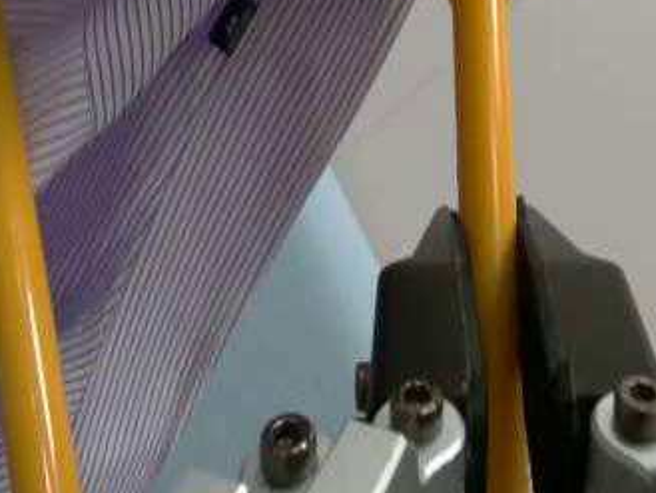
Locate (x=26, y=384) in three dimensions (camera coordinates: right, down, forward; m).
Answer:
(-0.058, 0.020, 0.137)

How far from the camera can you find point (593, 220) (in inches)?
23.39

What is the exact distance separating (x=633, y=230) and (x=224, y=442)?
39.5 centimetres

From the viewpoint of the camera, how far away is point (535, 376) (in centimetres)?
9.9

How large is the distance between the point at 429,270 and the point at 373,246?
0.539 metres

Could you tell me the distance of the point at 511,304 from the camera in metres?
0.115

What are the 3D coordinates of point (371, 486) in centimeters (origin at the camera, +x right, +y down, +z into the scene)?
(0.5, 2.0, 7.1)

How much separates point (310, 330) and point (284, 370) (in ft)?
0.099

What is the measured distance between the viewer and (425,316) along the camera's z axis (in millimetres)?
100

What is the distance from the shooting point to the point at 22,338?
0.453 feet

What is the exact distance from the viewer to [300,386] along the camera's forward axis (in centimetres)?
50.8

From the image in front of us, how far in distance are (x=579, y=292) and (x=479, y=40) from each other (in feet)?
0.154

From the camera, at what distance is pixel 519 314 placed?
0.114 metres

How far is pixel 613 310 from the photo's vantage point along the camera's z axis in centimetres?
9.6

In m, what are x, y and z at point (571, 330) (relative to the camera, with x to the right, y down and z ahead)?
(0.037, 0.009, 0.093)

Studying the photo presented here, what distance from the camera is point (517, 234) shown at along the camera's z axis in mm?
118
